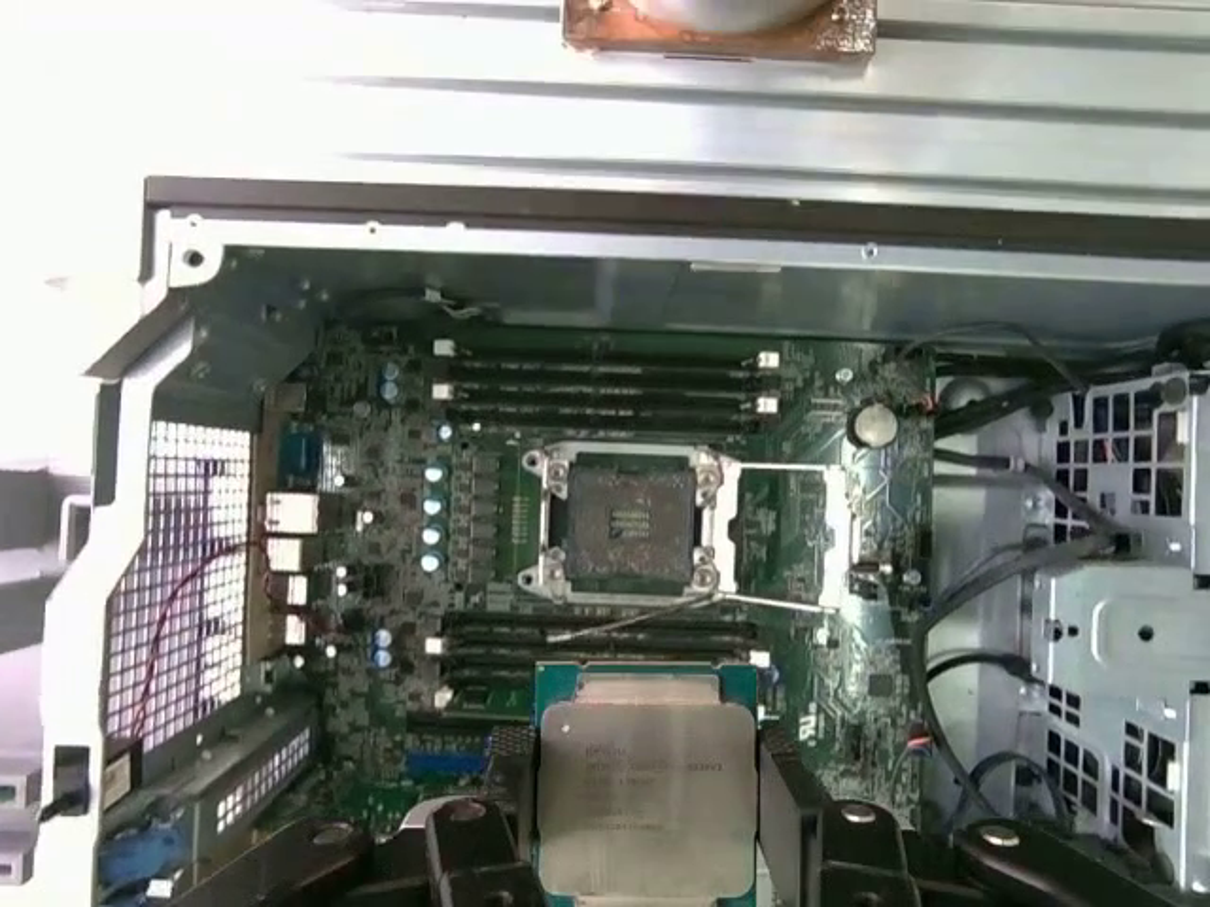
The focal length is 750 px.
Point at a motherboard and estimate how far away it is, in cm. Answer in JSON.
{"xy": [532, 486], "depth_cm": 35.3}
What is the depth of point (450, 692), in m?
0.335
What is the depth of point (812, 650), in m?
0.354
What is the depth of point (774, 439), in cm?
35.4
